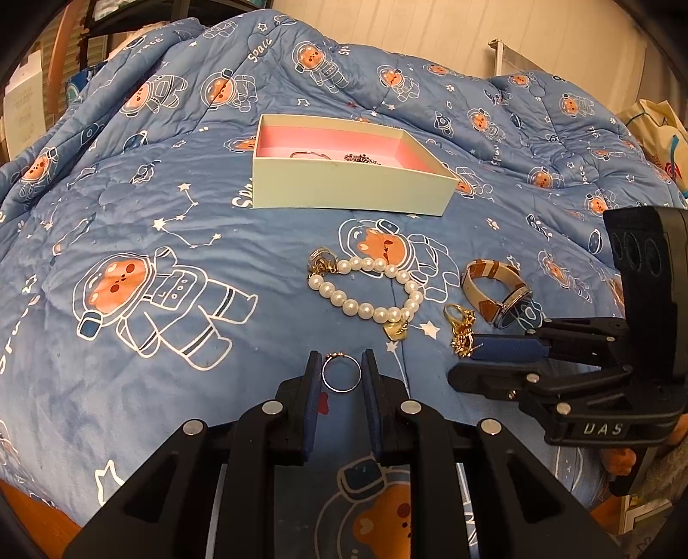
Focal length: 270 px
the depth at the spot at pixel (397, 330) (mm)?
153mm.
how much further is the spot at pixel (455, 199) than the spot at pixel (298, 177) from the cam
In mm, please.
104mm.
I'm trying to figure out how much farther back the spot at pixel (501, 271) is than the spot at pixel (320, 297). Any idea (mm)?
44mm.
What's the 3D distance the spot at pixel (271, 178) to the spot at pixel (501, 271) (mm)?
211mm.
